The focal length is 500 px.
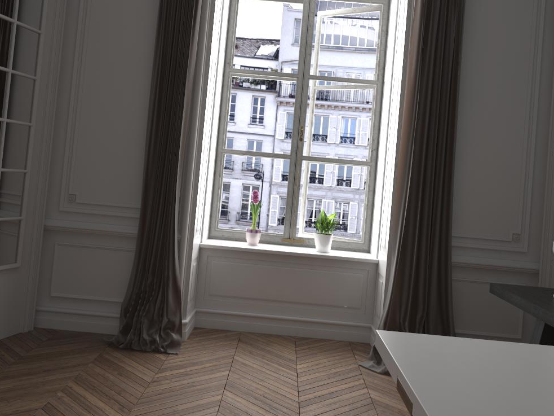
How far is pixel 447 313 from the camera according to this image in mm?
3686

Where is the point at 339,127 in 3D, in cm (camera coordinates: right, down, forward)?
(92, -118, 727)

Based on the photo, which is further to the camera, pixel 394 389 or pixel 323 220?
pixel 323 220

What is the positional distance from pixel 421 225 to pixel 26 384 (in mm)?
2738

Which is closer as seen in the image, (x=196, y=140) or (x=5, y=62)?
(x=5, y=62)

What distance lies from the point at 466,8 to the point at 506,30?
0.35 m

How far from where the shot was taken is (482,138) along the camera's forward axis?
376 centimetres

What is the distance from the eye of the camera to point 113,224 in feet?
12.6

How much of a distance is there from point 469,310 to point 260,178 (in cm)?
408

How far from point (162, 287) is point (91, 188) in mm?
943

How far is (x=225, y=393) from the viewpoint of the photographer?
301cm

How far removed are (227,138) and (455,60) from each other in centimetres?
417

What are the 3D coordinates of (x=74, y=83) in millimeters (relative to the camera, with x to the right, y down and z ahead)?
(-1564, -955, 3783)

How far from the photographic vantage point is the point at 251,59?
7.22m

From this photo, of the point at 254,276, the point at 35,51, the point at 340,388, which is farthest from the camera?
the point at 254,276

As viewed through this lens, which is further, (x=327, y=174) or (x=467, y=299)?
(x=327, y=174)

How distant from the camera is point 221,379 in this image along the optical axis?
10.5 ft

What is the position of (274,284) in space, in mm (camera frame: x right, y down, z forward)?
(-18, 626, 4200)

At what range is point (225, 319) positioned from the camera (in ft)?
13.8

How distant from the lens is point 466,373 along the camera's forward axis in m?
1.50

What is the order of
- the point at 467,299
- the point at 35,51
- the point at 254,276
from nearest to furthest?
the point at 35,51, the point at 467,299, the point at 254,276

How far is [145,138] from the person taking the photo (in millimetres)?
3809

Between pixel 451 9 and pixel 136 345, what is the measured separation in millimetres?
3331
